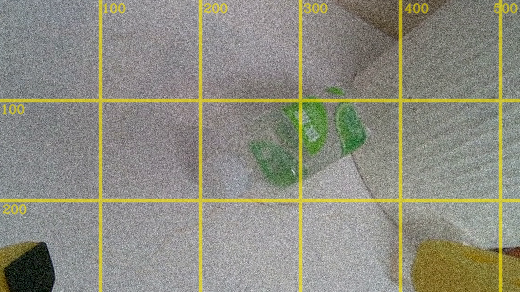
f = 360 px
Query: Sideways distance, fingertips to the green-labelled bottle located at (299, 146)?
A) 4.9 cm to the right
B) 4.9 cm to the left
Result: A
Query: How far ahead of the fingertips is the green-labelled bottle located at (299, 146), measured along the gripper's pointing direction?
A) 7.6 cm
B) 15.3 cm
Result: B
